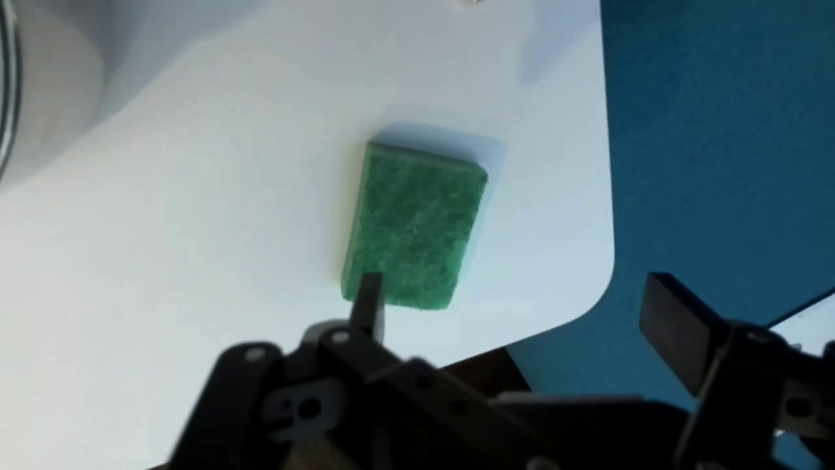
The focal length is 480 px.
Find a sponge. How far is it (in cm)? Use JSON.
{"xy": [417, 229], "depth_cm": 24.7}
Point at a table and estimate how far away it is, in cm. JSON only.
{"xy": [196, 261], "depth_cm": 25.1}
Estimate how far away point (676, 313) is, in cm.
14.0
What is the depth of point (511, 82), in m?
0.242
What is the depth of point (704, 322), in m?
0.126
